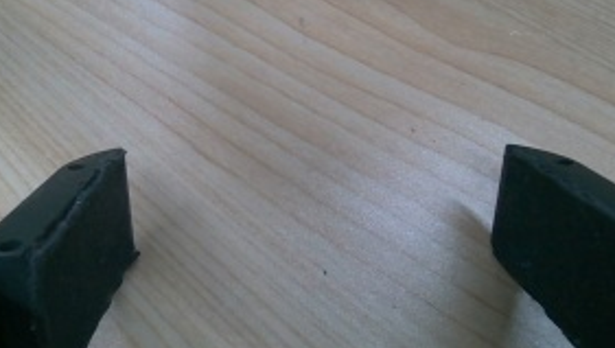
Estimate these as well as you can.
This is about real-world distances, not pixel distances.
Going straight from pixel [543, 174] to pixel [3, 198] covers 11 cm.
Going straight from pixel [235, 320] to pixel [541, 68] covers 10 cm.
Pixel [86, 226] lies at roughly 7 cm from the camera.
